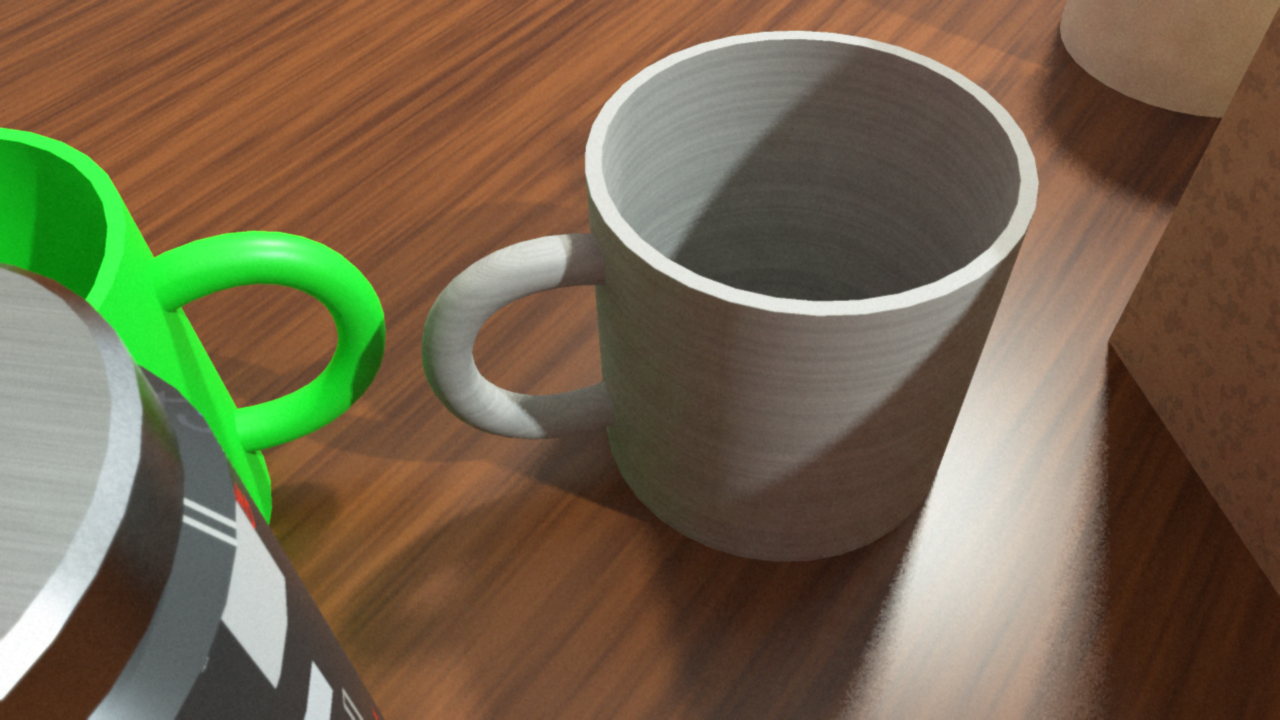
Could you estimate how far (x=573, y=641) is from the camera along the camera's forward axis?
0.205 metres

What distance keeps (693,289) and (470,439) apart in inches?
3.87

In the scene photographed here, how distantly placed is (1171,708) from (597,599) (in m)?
0.116

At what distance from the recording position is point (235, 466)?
0.207 meters

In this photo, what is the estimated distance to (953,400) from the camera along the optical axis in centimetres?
19.2

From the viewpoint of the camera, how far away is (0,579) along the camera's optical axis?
3.25 inches

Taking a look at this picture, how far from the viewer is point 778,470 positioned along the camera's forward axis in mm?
189

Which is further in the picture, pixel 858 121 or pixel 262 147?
pixel 262 147

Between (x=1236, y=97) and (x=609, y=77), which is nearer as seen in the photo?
(x=1236, y=97)

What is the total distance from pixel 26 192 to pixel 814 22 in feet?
0.853

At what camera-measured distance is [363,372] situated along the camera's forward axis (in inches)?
8.31

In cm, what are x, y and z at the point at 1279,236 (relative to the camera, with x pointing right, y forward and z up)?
(12.5, 19.2, 2.4)

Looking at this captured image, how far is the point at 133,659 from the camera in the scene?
0.309 feet

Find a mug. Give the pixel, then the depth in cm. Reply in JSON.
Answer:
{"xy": [775, 216], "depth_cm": 24.4}

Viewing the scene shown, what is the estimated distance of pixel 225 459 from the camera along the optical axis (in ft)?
0.375

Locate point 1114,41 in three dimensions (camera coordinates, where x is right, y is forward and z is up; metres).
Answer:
(0.153, 0.317, 0.103)

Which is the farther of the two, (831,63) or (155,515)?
(831,63)

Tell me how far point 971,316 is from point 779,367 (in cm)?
3.5
